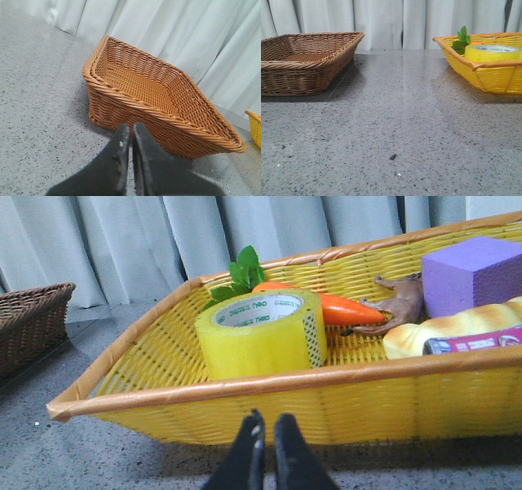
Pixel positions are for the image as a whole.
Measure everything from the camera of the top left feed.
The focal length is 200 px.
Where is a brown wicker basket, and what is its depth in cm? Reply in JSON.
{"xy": [159, 98], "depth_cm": 45.0}
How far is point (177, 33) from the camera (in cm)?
63.8
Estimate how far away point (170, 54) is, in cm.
66.0
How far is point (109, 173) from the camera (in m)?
0.062
